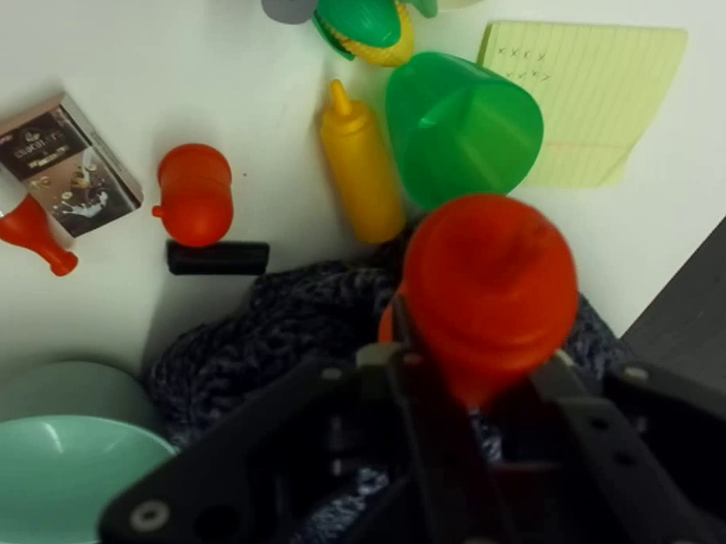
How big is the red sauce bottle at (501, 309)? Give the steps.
Actual span ≈ 4.0 cm
Opposite edges: (436, 210), (539, 365)
Span in the image = √((539 − 436)² + (365 − 210)²) = 186 px
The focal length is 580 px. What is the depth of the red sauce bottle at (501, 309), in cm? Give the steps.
Depth = focal length × actual span ÷ span in the image = 580 × 4.0 ÷ 186 = 12.5 cm
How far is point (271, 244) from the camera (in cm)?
41.3
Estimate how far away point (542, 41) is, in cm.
35.8
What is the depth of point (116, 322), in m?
0.43
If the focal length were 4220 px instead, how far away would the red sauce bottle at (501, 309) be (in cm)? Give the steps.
Depth = focal length × actual span ÷ span in the image = 4220 × 4.0 ÷ 186 = 90.8 cm
